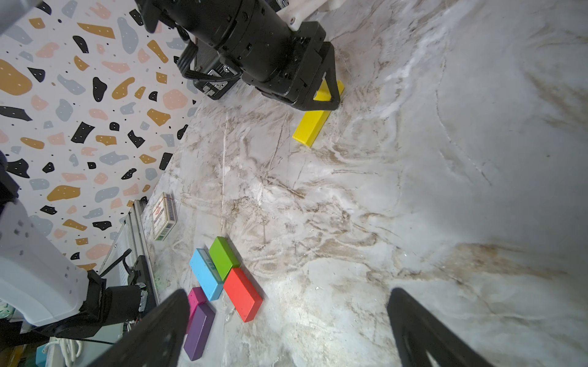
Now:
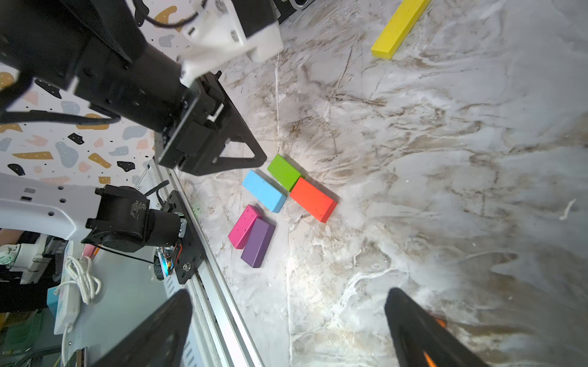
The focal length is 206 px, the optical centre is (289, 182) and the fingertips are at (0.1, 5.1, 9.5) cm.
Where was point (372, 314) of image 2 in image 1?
out of view
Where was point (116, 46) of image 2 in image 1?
out of view
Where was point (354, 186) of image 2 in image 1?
[276, 284]
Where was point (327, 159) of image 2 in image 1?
[257, 248]
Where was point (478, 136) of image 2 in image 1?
[374, 250]
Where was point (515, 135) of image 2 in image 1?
[403, 257]
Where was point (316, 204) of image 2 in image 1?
[242, 302]
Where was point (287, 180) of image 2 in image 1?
[222, 268]
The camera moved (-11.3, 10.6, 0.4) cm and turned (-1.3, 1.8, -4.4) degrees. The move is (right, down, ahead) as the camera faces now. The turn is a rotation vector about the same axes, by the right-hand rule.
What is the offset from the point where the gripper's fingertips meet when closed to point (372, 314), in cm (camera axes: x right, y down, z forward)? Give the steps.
Match in image 1: out of view, so can't triangulate
Estimated depth: about 20.6 cm
Right of the camera: about 8.3 cm
Down from the camera: about 12.4 cm
Offset = (right, down, depth) - fingertips = (8.3, 12.4, 20.6) - (0.1, 5.1, 9.5) = (8.2, 7.3, 11.1) cm
Would the fingertips close on that exact spot? no
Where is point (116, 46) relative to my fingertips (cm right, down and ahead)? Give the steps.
Match in image 1: out of view, so can't triangulate
Estimated depth: about 12.1 cm
Right of the camera: about -10.2 cm
Down from the camera: about -7.4 cm
Offset = (right, down, depth) - fingertips = (-10.2, -7.4, 12.1) - (0.1, 5.1, 9.5) = (-10.3, -12.5, 2.6) cm
Would the fingertips close on that exact spot? no
